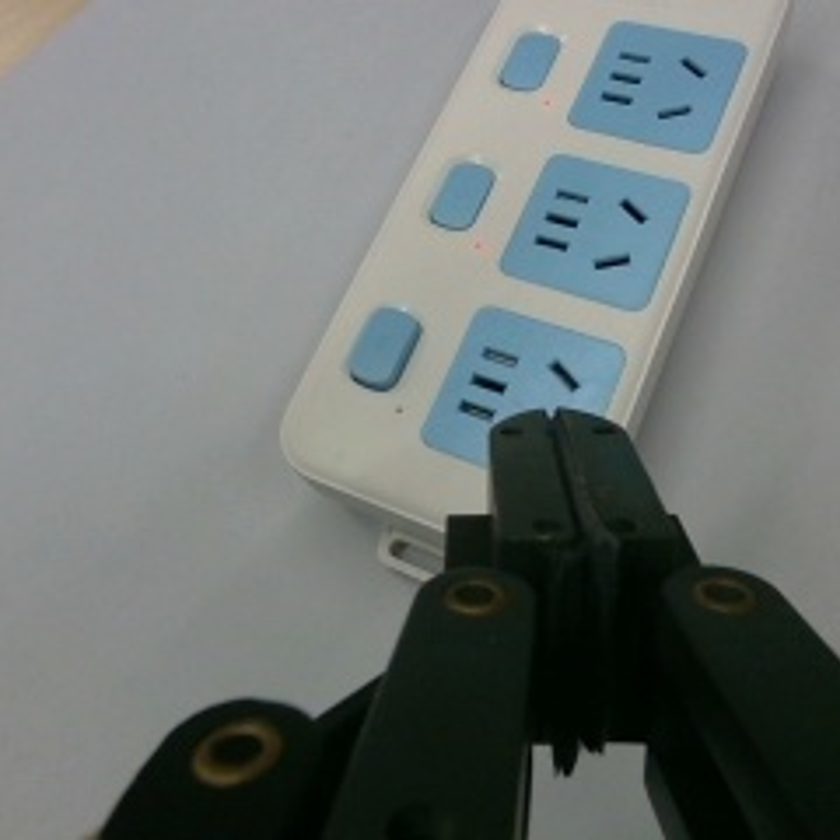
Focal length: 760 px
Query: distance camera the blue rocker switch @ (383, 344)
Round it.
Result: 17 cm
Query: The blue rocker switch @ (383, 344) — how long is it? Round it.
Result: 2 cm
